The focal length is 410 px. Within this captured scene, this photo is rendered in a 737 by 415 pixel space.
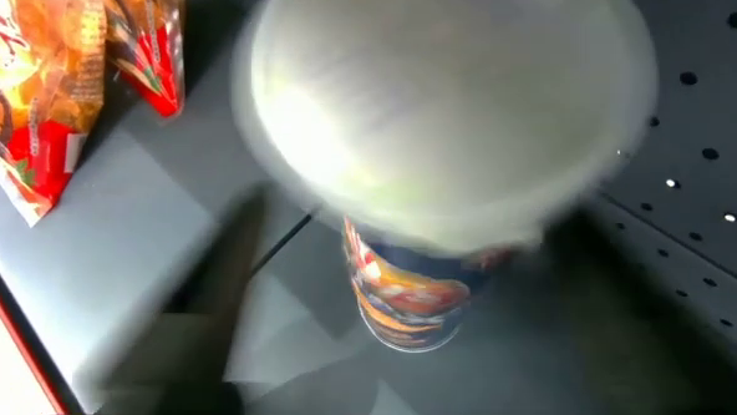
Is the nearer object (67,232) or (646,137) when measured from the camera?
(646,137)

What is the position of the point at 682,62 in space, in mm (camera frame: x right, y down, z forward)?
(114, -53, 149)

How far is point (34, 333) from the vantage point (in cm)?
27.6

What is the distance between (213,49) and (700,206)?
0.387 m

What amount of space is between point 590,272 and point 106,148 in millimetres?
379

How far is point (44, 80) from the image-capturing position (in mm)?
280

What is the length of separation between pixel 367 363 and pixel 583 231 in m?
0.155

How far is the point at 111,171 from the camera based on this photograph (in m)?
0.334

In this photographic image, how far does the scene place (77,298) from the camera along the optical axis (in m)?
0.285

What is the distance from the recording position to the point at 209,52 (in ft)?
1.260

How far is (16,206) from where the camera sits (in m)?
0.323

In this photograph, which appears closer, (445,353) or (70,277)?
(445,353)

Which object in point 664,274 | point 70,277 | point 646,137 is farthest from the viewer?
point 70,277

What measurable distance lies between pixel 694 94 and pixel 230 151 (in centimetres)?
29.4

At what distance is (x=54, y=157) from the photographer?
309 mm

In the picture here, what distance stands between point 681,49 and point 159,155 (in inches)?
13.47

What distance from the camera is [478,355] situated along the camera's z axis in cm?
23.8

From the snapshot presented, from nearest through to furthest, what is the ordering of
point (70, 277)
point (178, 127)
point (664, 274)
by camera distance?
point (664, 274), point (70, 277), point (178, 127)

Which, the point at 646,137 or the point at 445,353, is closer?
the point at 646,137

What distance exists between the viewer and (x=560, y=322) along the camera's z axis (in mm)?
242

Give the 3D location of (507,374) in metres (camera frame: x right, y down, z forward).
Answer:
(0.079, 0.095, 0.233)

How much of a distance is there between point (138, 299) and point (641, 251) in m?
0.316

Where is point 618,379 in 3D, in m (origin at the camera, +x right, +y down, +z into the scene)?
(0.139, 0.095, 0.227)
